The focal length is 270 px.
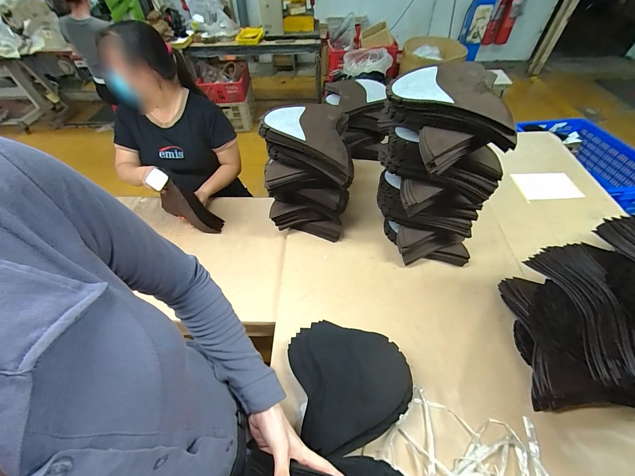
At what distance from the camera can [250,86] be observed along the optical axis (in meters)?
2.43

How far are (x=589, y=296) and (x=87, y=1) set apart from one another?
2766 millimetres

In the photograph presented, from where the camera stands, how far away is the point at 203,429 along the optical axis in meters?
0.29

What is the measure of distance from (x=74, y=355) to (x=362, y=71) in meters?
2.09

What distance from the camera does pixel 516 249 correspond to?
2.973ft

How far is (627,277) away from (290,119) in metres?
0.75

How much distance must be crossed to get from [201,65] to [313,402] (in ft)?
8.22

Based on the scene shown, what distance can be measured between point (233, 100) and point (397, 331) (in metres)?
2.10

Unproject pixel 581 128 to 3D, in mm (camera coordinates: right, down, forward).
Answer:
(1316, -544, 1348)

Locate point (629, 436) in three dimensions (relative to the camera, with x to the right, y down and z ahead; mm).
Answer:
(648, 412, 561)

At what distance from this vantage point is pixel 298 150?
67.0 cm

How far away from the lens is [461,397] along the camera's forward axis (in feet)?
2.00

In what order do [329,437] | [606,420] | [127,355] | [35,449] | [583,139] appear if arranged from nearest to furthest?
[35,449]
[127,355]
[329,437]
[606,420]
[583,139]

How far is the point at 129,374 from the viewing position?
20.7 centimetres

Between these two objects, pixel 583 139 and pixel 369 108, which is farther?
pixel 583 139

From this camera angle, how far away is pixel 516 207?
971mm

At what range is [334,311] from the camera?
0.76 metres

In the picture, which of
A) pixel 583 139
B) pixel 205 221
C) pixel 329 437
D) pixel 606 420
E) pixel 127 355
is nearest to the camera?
pixel 127 355

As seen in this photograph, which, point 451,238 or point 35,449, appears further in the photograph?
point 451,238

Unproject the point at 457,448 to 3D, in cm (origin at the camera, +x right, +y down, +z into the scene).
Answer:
(28.5, 42.8, 55.0)

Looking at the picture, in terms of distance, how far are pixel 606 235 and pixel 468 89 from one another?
36.2cm

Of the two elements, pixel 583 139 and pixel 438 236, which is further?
pixel 583 139

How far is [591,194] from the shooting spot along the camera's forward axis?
953 mm
